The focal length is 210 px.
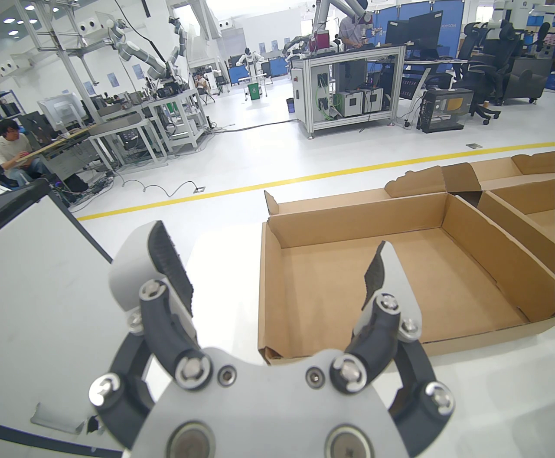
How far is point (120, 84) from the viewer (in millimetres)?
4172

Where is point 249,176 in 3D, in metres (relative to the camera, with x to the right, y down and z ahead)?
(-0.236, -0.635, 2.373)

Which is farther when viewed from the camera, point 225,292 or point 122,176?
point 122,176

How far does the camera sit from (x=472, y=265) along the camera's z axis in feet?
0.95

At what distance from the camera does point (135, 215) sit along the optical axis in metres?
2.18

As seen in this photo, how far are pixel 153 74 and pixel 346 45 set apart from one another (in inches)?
109.77

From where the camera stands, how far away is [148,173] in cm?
305.8

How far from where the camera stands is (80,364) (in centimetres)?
38.2

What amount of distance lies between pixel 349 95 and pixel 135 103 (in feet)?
10.91

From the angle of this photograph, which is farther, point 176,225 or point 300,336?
point 176,225

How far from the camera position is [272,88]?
5.78 m

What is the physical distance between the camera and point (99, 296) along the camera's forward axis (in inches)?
18.42

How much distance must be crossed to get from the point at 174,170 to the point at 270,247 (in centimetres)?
311.0

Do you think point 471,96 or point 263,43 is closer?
point 471,96

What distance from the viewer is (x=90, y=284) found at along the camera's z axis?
17.78 inches

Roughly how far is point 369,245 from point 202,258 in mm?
317

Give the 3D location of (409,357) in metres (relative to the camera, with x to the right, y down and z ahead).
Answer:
(0.049, 0.045, 0.071)

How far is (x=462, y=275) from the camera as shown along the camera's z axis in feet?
0.92

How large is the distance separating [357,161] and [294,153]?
2.613ft

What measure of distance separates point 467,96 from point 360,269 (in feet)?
11.22

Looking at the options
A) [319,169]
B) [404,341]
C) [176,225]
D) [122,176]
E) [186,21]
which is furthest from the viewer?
[186,21]

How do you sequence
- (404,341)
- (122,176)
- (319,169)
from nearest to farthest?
1. (404,341)
2. (319,169)
3. (122,176)

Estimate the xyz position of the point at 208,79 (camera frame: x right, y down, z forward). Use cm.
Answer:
(-173.2, -428.0, 562.4)
